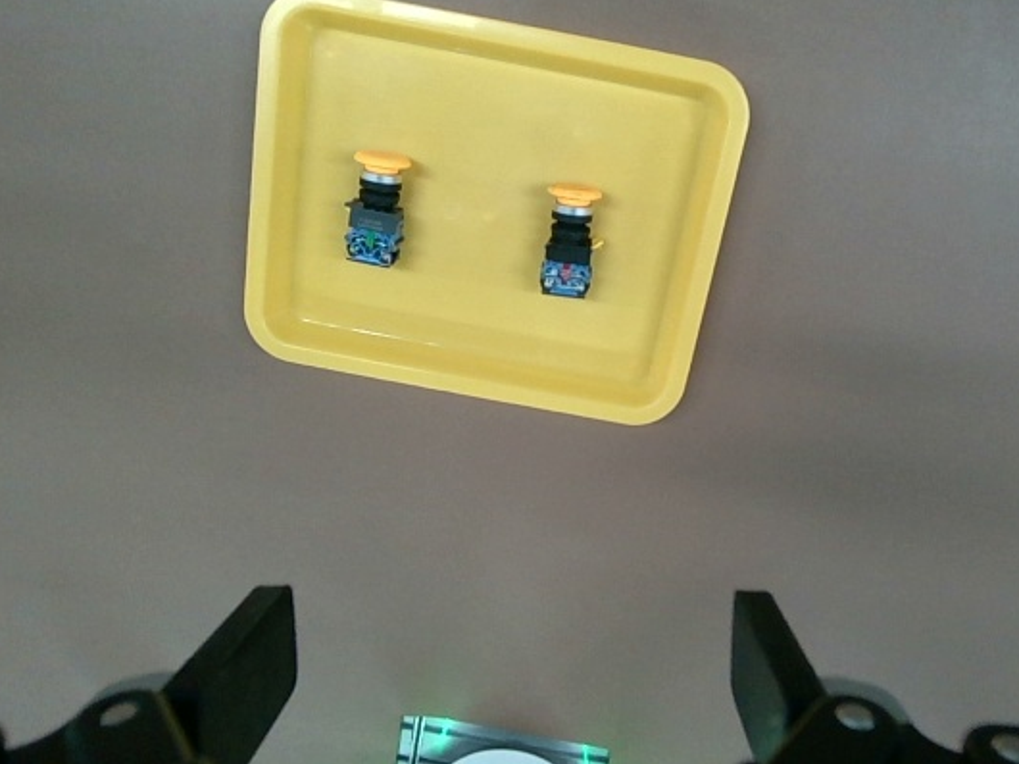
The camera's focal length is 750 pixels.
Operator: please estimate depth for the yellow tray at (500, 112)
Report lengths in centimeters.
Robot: That's 53.2 centimeters.
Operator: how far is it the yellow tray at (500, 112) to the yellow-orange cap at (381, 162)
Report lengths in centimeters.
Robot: Somewhere around 9.2 centimeters.
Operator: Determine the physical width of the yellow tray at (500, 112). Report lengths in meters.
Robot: Approximately 0.332 meters.
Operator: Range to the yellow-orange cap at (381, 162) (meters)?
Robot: Somewhere near 0.521 meters.
